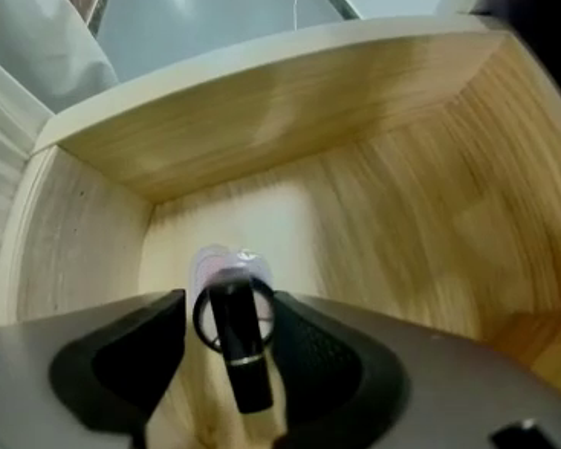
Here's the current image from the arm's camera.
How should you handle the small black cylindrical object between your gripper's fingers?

Grip it gently and keep it steady.

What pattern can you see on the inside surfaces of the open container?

They have a streaky wood grain pattern.

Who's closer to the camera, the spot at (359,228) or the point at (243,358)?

point at (243,358)

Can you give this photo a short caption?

A robot gripper holds a small black tube above the inside of a pale wooden box.

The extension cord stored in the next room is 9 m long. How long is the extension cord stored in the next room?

The extension cord is 9 m long.

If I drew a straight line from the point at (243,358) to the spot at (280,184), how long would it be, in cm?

11.5

